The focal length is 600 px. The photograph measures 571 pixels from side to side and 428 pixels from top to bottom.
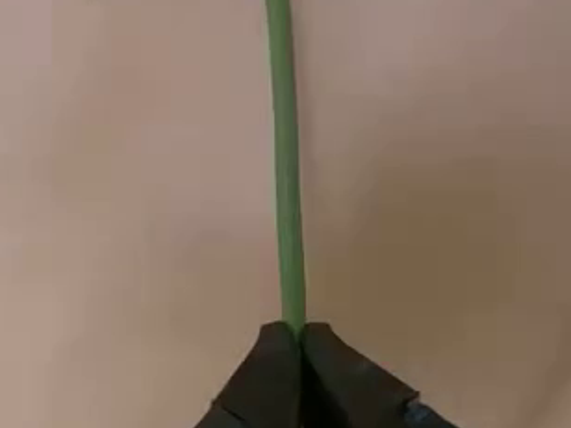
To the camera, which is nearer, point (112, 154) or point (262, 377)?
point (262, 377)

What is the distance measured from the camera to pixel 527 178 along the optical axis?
111 mm

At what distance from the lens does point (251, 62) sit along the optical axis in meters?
0.117

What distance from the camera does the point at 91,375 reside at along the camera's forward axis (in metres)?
0.127

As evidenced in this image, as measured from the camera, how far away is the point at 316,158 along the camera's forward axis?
116mm

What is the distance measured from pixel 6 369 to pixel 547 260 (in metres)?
0.116

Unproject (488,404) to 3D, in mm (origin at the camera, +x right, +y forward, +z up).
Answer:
(38, 115, -36)

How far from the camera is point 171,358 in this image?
124 mm

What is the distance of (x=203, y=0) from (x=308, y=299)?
0.201ft

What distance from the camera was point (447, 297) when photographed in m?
0.114

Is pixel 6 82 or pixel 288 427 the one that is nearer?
pixel 288 427

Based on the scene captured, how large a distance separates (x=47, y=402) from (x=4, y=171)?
0.053m

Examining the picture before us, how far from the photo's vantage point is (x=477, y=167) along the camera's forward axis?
11.2cm

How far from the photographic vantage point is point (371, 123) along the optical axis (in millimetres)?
114

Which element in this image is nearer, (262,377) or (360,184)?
(262,377)

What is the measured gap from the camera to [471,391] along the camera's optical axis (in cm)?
11.5

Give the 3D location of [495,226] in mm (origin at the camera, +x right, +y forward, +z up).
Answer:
(38, 112, -3)

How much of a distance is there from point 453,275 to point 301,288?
29 millimetres

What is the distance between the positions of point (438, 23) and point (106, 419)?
105 mm

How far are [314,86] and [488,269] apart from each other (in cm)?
4.7

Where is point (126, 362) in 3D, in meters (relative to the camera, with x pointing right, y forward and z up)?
(-0.034, 0.126, -0.032)
